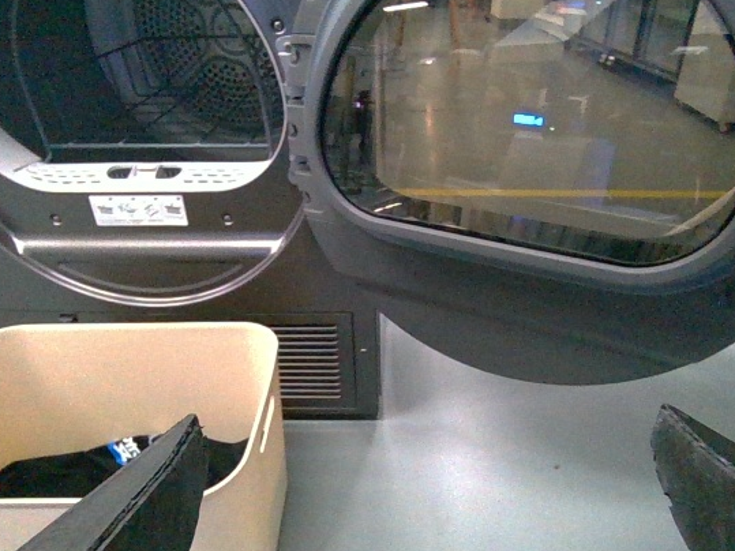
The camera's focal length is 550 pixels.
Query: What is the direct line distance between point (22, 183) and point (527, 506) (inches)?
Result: About 30.0 inches
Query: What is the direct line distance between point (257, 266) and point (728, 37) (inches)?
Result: About 21.1 inches
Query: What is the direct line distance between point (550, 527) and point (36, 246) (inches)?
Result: About 29.8 inches
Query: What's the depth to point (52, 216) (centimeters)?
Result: About 69.6 centimeters
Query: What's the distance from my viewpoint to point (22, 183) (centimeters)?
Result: About 67.2 centimeters
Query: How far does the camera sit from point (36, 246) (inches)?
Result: About 27.9 inches
